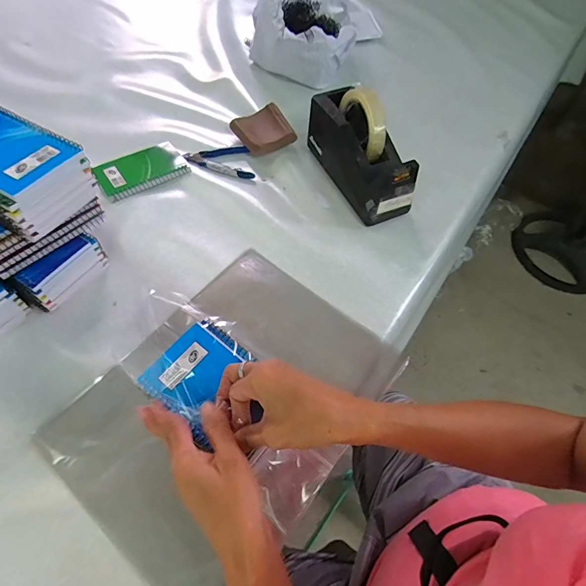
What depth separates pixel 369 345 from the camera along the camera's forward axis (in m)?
0.458

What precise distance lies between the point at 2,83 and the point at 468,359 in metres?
1.504

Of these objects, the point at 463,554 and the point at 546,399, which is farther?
the point at 546,399

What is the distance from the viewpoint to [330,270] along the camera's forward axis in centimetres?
50.4

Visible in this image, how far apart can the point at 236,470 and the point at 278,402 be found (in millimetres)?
58

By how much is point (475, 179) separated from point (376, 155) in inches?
8.43

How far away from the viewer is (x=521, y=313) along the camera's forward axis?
58.01 inches

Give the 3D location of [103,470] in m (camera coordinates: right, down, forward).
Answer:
(-0.186, 0.174, 0.366)

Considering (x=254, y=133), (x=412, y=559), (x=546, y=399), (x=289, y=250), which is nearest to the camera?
(x=412, y=559)

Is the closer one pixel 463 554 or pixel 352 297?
pixel 463 554

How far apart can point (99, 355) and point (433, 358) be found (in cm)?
119.5

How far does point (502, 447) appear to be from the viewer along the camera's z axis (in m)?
0.312

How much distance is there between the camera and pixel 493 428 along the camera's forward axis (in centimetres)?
31.3

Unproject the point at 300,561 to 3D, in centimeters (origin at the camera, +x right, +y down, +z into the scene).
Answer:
(1.0, 36.8, 51.3)

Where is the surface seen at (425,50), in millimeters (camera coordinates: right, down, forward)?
(289, -528, 813)

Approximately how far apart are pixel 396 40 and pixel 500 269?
1.011m

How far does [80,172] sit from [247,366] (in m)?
0.264

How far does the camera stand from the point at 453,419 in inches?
12.07

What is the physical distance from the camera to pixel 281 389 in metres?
0.287

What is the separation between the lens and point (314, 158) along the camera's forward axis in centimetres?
61.8

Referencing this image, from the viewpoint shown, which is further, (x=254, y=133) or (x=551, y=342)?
(x=551, y=342)

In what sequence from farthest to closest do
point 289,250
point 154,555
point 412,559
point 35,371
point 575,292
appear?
point 575,292 → point 289,250 → point 35,371 → point 412,559 → point 154,555

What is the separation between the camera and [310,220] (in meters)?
0.544
